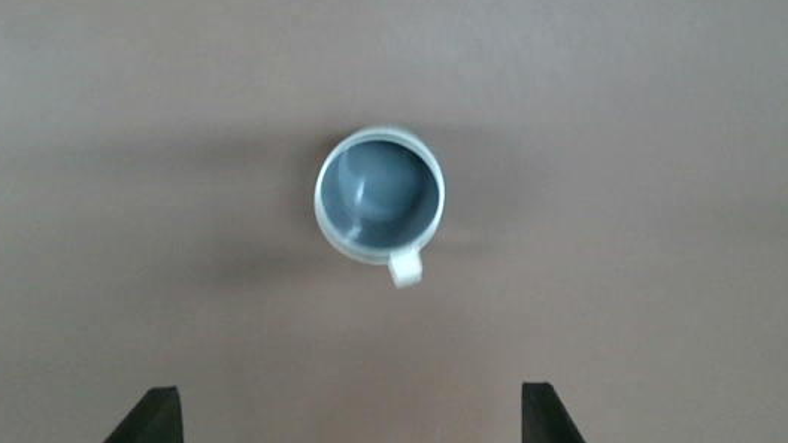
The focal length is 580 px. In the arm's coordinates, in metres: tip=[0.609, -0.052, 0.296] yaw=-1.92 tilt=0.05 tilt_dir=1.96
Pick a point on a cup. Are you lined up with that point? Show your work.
Cup: at (381, 188)
Spot straight below the gripper: (386, 205)
Error right in the picture ~ -0.004 m
Error up in the picture ~ 0.013 m
Picture right, in the arm's axes = (cos(yaw), sin(yaw)) = (cos(-1.92), sin(-1.92)) = (-0.342, -0.940)
Picture up, in the arm's axes = (-sin(yaw), cos(yaw)) = (0.940, -0.342)
Move = error right * picture right + error up * picture up = -0.004 * (-0.342, -0.940) + 0.013 * (0.940, -0.342) = (0.014, -0.001) m
Target = tip + move = (0.609, -0.052) + (0.014, -0.001) = (0.623, -0.053) m
Length of the move = sqrt(0.014**2 + (-0.001)**2) = 0.014 m
Lined up (within 0.02 m)? 0.014 < 0.02, so yes
